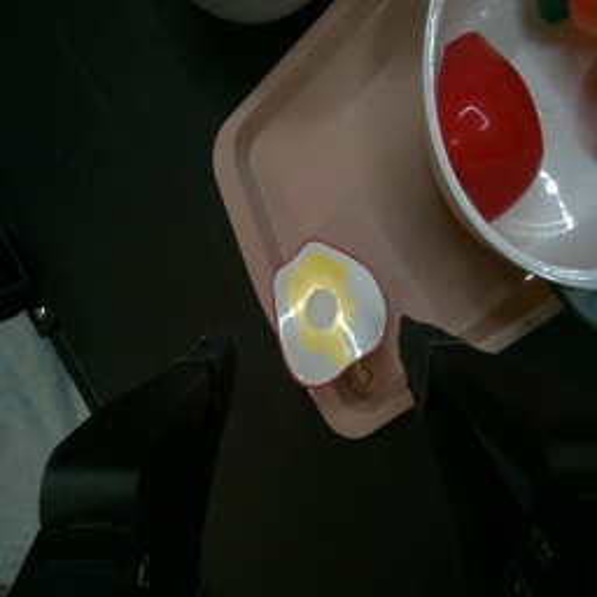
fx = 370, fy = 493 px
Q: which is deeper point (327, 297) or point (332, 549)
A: point (332, 549)
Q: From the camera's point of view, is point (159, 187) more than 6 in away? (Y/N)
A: Y
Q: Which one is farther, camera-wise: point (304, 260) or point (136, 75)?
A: point (136, 75)
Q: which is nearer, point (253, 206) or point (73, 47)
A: point (253, 206)
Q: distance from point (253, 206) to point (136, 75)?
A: approx. 4.4 in
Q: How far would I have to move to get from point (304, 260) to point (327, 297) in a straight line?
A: approx. 0.7 in
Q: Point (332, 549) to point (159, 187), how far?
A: approx. 7.7 in
